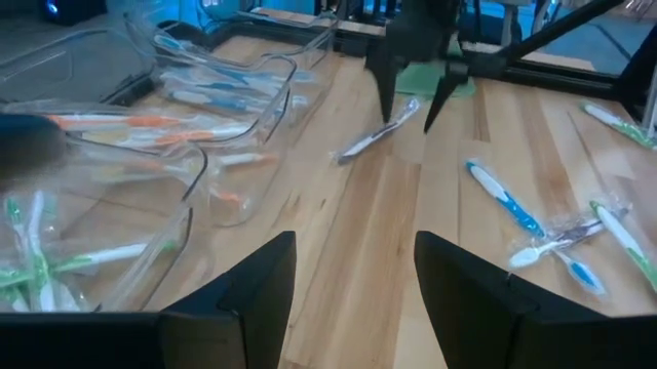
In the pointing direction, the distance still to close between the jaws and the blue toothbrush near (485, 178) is 0.268 metres.
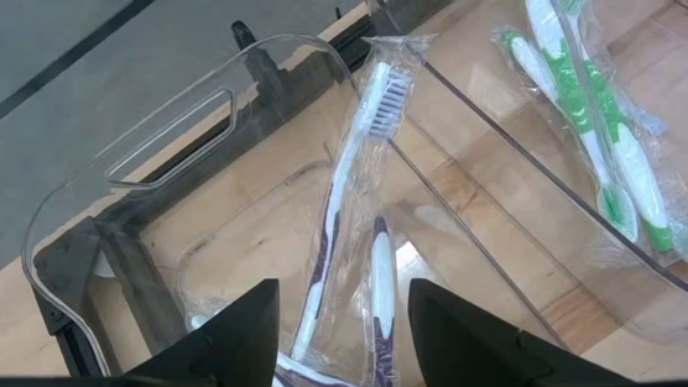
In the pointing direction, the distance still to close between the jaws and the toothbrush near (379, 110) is 0.073 metres.
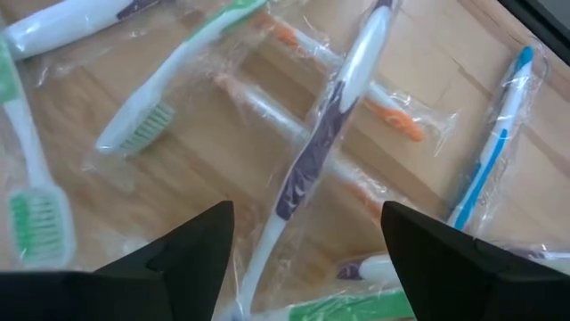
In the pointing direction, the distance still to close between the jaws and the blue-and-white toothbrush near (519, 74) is 0.081 metres.
